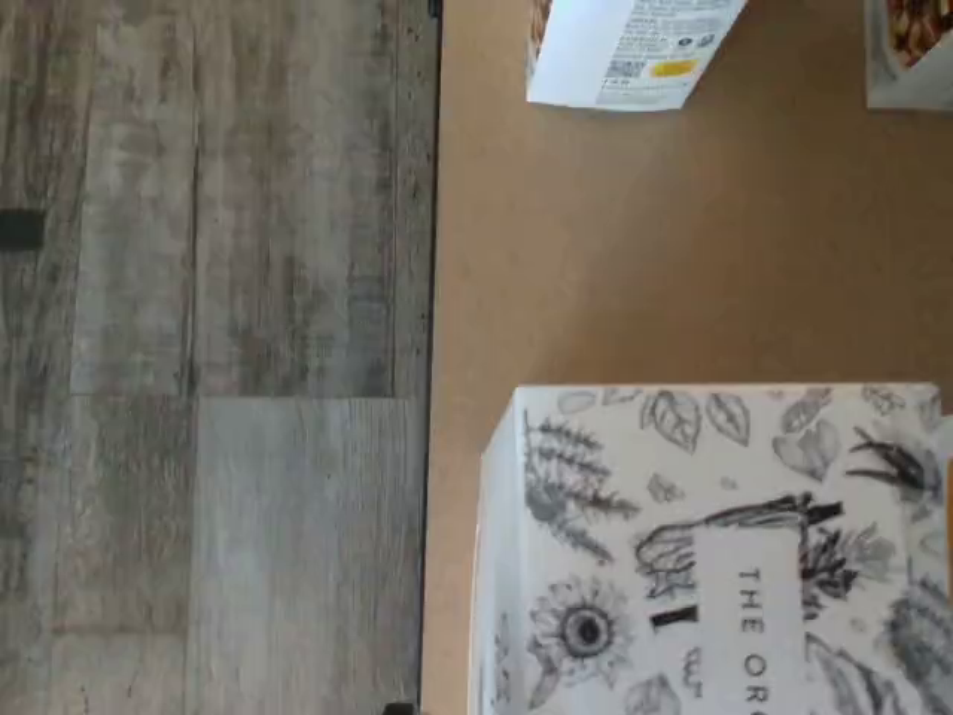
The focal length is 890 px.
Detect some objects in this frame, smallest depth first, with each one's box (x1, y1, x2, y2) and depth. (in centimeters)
white floral box: [469, 384, 953, 715]; 12.8 cm
white food package: [527, 0, 746, 112]; 29.0 cm
white food package: [865, 0, 953, 110]; 30.7 cm

